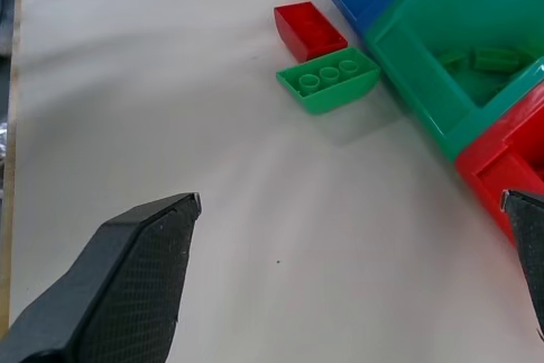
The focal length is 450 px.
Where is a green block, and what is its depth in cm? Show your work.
Location: (340, 78)
Edge pixels: (322, 56), (339, 104)
Span in the image = √((339 - 322)² + (104 - 56)²) = 51 px
Actual span ≈ 3.4 cm
Distance from the camera = focal length · actual span / span in the image = 450 · 3.4 / 51 = 30.0 cm
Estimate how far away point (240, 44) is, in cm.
33.5
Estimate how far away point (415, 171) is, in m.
0.26
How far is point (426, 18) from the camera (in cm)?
29.1
